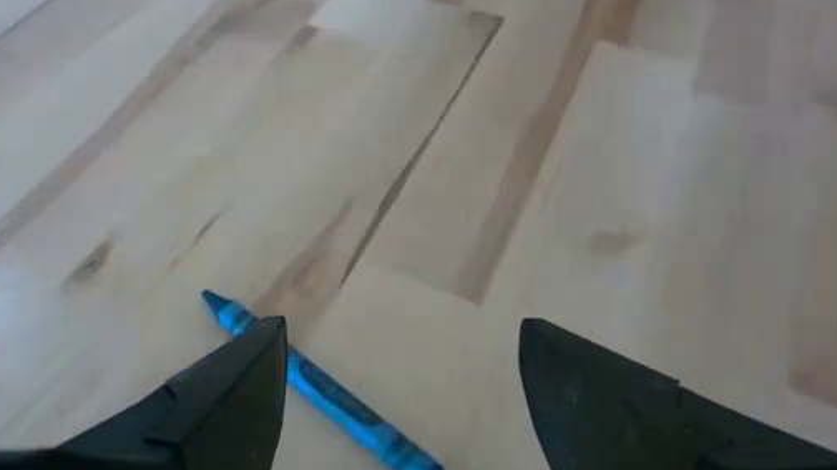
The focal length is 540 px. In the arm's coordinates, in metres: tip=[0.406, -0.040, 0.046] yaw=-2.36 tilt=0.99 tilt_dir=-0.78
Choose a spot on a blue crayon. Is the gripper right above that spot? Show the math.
Blue crayon: at (387, 442)
Going straight down, the gripper lands at: (396, 420)
Error right in the image ≈ -0.002 m
Error up in the image ≈ -0.006 m
Image right, in the arm's axes = (cos(yaw), sin(yaw)) = (cos(-2.36), sin(-2.36)) = (-0.710, -0.704)
Image up, in the arm's axes = (-sin(yaw), cos(yaw)) = (0.704, -0.710)
Move = error right × image right + error up × image up = -0.002 × (-0.710, -0.704) + (-0.006) × (0.704, -0.710) = (-0.003, 0.006) m
Goal = tip + move = (0.406, -0.040) + (-0.003, 0.006) = (0.403, -0.034) m
Distance to move = √((-0.003)² + 0.006²) = 0.007 m
Lined up (within 0.02 m)? 0.007 < 0.02, so yes
